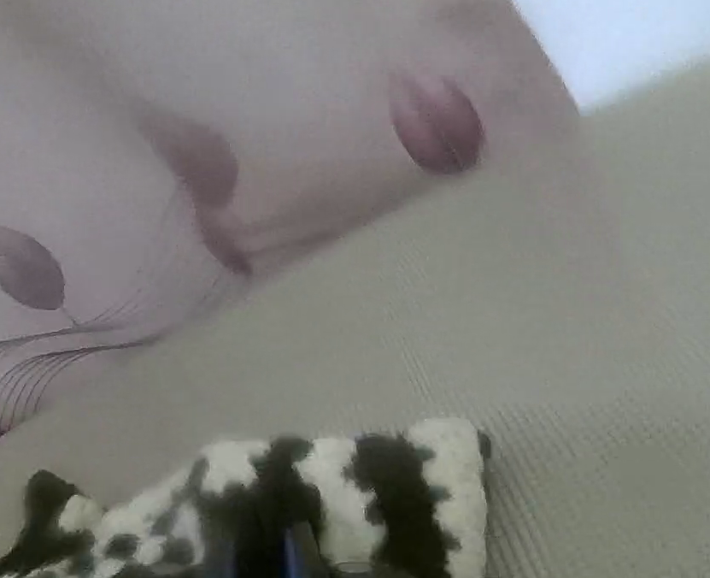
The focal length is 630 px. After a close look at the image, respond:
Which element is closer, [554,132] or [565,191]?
[565,191]

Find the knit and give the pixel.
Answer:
[352,492]

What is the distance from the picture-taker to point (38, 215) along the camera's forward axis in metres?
0.398

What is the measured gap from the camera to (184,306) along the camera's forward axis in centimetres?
43.6

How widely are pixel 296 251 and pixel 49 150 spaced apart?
0.176 metres

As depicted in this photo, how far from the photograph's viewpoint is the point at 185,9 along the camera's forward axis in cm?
33.6

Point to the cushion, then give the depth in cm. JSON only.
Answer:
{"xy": [651, 415], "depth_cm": 17.5}

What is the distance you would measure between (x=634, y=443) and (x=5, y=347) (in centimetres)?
42.5

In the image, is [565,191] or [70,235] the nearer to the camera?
[565,191]

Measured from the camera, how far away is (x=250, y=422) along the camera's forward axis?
0.928 ft

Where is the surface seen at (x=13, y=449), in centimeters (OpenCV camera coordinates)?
(-24.4, 11.0, 40.7)

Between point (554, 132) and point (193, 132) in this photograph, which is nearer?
point (193, 132)

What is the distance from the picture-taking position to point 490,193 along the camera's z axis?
37.9cm

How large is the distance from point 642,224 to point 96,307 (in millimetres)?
350

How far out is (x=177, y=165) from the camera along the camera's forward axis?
384mm

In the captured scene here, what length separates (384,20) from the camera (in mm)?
373

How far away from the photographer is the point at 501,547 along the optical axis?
158 mm

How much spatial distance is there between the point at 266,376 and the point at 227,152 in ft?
0.469

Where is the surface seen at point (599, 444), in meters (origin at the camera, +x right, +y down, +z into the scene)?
(0.073, 0.043, 0.177)
